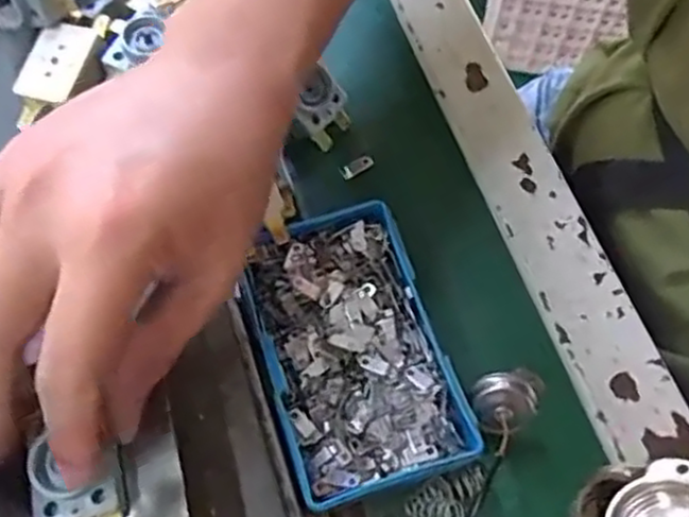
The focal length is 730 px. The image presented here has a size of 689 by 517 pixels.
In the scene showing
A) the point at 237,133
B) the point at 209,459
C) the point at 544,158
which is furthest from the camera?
the point at 544,158

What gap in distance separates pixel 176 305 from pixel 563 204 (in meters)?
0.197

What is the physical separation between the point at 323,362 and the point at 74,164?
141 millimetres

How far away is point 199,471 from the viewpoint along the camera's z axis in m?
0.262

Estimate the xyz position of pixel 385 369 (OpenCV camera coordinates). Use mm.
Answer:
(17, 46, 304)

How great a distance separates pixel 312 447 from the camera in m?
0.286

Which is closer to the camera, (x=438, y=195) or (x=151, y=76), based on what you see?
(x=151, y=76)

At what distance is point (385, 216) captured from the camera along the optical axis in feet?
1.044

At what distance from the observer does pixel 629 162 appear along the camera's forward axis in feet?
1.173

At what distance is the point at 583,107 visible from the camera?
1.317ft

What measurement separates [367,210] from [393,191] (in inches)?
1.58

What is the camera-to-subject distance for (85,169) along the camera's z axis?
200 mm

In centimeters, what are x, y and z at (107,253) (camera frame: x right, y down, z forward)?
(-6.3, -0.1, 19.3)

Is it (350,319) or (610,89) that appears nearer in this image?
(350,319)

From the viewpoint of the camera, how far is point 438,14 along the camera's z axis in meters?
0.384

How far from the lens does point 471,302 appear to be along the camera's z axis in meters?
0.356

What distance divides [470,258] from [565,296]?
0.052 metres

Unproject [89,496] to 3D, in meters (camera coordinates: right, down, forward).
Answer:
(-0.081, 0.076, 0.232)

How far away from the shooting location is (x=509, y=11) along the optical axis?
1.088 m

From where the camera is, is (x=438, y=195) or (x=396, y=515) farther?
(x=438, y=195)

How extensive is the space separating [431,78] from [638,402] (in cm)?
18.1

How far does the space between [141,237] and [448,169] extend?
19.3 cm

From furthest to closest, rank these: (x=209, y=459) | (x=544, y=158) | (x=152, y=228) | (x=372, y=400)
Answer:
(x=544, y=158) > (x=372, y=400) > (x=209, y=459) > (x=152, y=228)
